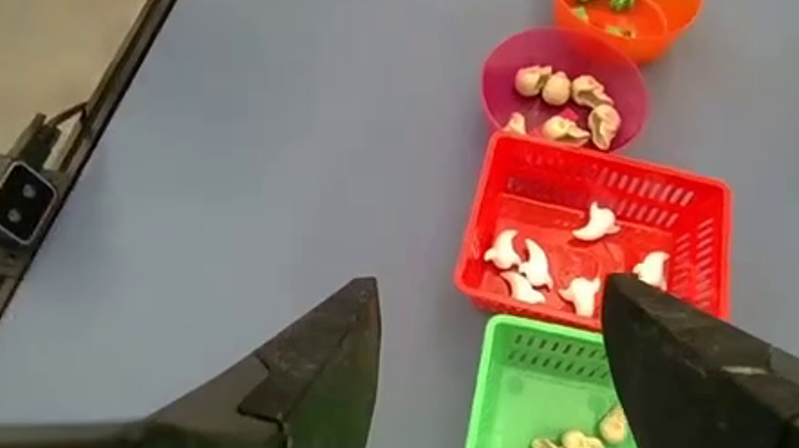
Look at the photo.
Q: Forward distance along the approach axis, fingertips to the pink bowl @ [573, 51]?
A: About 36.3cm.
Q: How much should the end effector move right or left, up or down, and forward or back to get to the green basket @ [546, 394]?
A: 5.6cm right, 16.9cm down, 19.7cm forward.
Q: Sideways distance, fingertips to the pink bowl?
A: 9.3cm right.
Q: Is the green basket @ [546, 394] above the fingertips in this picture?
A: No.
